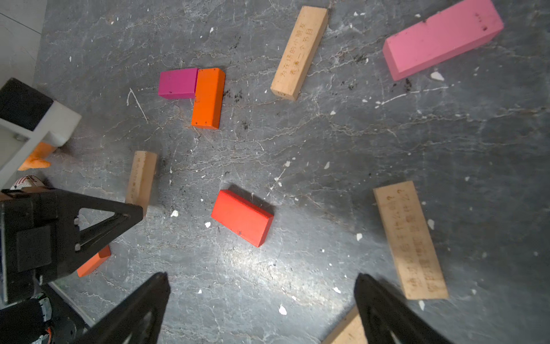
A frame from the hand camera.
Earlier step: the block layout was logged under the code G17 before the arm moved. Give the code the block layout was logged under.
G17
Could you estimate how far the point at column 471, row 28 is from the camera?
5.1 in
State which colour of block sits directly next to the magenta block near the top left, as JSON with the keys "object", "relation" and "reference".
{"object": "orange block", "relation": "next to", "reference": "magenta block"}
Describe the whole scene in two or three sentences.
Several rectangular blocks in beige, red, orange, magenta and pink are scattered over a dark grey surface with pale cracks and specks. Dark mechanical parts reach in from the left, below a white and black piece. Blurry dark shapes stick up at the bottom edge.
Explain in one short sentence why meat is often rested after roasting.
Resting lets the meat hold on to more of its juices when it is cut.
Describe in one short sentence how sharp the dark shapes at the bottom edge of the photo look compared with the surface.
The dark shapes at the bottom edge are blurry, while the surface is much sharper.
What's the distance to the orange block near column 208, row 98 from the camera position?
8.4 in
